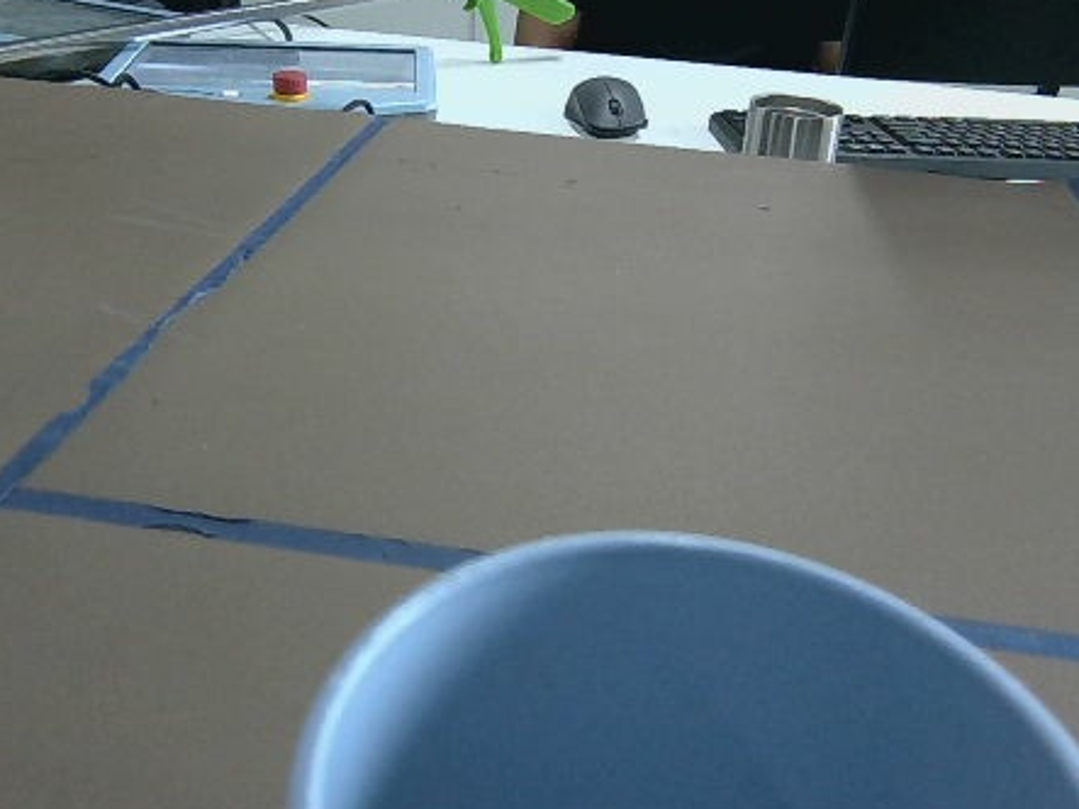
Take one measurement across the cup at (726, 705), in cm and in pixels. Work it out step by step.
True size ≈ 7.7 cm
Opposite edges: (315, 705), (1041, 705)
Apparent size = 1041 - 315 = 726 px
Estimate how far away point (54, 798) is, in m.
0.223
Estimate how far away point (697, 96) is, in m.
1.187
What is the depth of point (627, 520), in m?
0.323
